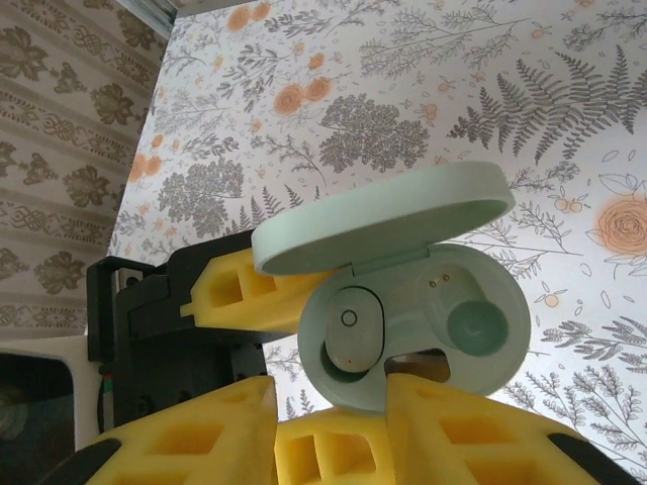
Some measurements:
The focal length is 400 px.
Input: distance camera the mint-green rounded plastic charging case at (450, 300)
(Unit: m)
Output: Somewhere near 0.103 metres.
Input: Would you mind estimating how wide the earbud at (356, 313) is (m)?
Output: It measures about 0.015 metres.
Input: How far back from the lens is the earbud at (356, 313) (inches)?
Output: 4.1 inches or so.
